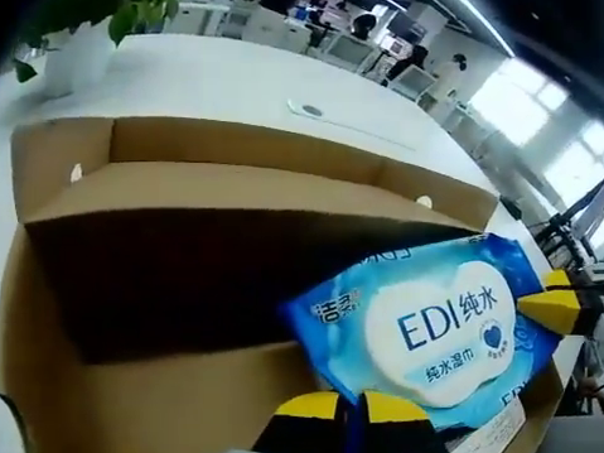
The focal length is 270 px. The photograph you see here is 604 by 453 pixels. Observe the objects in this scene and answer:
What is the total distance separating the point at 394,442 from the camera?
2.15 inches

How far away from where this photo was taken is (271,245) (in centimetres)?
11.8

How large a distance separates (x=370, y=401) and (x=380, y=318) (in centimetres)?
4.3

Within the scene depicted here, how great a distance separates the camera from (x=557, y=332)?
0.105m

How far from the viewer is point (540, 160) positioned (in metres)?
2.854

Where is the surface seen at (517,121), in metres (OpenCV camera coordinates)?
(3.448, -1.998, 3.151)

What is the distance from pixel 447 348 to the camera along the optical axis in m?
0.110

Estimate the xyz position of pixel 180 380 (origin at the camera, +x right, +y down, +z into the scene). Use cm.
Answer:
(-7.3, 8.1, 12.0)

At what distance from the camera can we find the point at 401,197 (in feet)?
0.876

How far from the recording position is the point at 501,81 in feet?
10.885

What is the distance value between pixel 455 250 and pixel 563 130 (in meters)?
4.777

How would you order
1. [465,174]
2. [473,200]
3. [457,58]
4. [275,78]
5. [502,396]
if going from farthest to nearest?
1. [457,58]
2. [465,174]
3. [275,78]
4. [473,200]
5. [502,396]

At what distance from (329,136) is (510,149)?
167.11 inches

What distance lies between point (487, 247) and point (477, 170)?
2.478 ft

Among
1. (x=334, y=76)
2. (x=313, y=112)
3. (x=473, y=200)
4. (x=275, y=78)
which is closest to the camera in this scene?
(x=473, y=200)

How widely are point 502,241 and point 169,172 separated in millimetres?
236

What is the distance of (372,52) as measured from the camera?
6.891 ft

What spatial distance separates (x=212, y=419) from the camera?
0.111 metres

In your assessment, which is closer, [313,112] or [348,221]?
[348,221]

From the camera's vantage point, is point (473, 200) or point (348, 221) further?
point (473, 200)

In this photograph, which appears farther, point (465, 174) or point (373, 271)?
point (465, 174)

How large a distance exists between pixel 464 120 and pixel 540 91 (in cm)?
161.3

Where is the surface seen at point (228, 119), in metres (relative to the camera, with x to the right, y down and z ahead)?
(-0.102, -0.144, 0.328)
